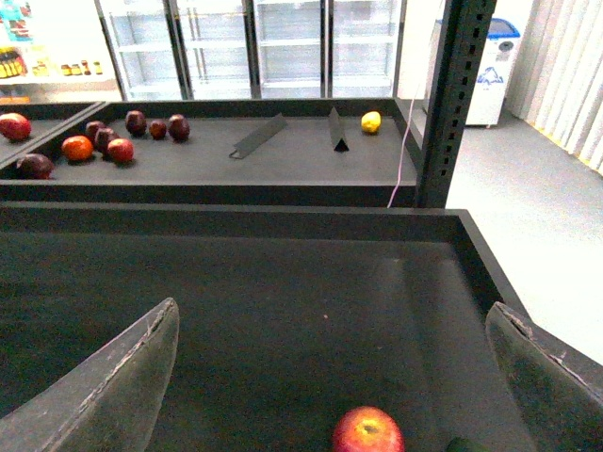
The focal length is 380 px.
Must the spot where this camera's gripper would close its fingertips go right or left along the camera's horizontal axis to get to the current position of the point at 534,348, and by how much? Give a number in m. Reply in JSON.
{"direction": "right", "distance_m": 0.043}

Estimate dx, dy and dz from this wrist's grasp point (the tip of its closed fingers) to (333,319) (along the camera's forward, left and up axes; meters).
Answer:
(0.526, -0.044, -0.126)

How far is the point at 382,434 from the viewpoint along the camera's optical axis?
40.2 centimetres

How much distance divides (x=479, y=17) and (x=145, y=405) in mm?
698

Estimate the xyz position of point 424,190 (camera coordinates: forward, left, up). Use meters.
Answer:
(0.791, -0.259, 0.084)

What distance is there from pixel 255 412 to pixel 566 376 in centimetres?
48.5

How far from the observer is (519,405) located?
8.5cm

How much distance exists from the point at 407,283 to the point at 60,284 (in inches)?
25.70

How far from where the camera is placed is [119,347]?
80mm

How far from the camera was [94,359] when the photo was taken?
0.072 metres

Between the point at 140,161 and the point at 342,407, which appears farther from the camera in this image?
the point at 140,161

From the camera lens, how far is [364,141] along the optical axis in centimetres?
126.6

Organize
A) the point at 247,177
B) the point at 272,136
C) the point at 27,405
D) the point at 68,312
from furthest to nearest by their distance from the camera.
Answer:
the point at 272,136 > the point at 247,177 > the point at 68,312 > the point at 27,405

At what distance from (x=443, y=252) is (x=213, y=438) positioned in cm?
54.8

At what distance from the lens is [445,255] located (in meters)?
0.762

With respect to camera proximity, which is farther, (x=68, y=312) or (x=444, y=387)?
(x=68, y=312)

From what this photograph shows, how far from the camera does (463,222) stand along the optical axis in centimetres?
75.1

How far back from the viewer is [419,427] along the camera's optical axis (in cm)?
47.0

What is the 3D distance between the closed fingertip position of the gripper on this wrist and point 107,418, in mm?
55

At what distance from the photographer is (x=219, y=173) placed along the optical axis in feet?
3.594

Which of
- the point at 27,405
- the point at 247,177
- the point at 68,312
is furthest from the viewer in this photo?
the point at 247,177

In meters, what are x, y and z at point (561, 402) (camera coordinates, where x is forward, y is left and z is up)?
(0.075, -0.052, -0.035)

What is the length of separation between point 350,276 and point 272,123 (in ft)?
2.812

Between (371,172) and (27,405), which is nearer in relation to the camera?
(27,405)

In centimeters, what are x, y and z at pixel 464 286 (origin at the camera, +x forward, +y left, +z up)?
(68.8, -30.0, -10.3)

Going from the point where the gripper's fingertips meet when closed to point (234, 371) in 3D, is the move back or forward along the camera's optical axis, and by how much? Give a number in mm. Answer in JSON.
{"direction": "forward", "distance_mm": 446}

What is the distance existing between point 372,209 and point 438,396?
15.52 inches
